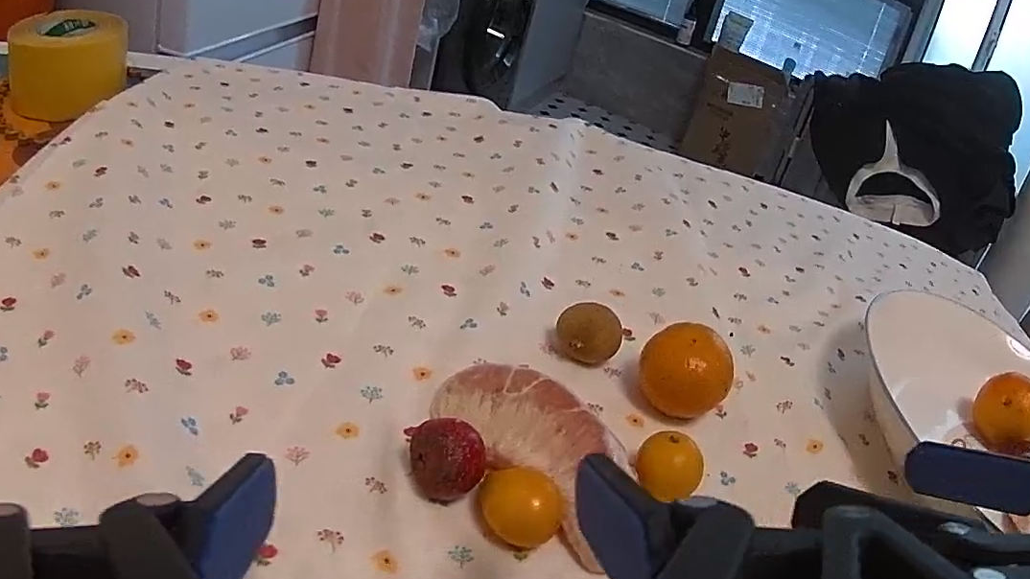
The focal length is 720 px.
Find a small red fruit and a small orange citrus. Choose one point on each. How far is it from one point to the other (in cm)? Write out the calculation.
Small red fruit: pixel (444, 447), depth ≈ 22.2 cm
Small orange citrus: pixel (684, 365), depth ≈ 26.9 cm
Difference in the image plane ≈ 9.8 cm
Depth difference = 26.9 − 22.2 = 4.7 cm
Distance = √(difference in the image plane² + depth difference²) = √(9.8² + 4.7²) = 10.9 cm
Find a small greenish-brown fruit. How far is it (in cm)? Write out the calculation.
Position in the image: (588, 330)
Edge pixels: (555, 333), (622, 333)
Size in pixels = 622 − 555 = 67 px
Actual size ≈ 2.9 cm
Depth = focal length × actual size / size in pixels = 720 × 2.9 / 67 = 31.2 cm
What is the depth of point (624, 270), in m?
0.370
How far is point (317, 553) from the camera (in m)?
0.202
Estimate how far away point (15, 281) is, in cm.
26.0
